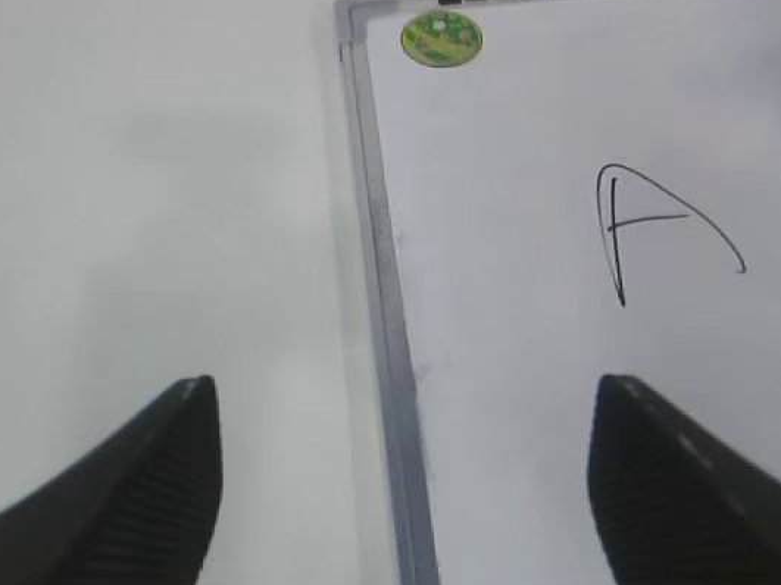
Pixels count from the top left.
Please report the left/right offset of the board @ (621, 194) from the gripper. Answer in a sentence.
With respect to the gripper tips, the lateral displacement of the board is 12.3 cm to the right.

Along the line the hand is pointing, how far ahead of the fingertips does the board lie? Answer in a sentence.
Looking down the gripper's axis, the fingertips are behind the board by 28.2 cm.

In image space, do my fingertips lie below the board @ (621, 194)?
Yes.

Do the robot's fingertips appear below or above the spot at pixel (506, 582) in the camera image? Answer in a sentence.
In the camera image, the robot's fingertips are above the spot at pixel (506, 582).

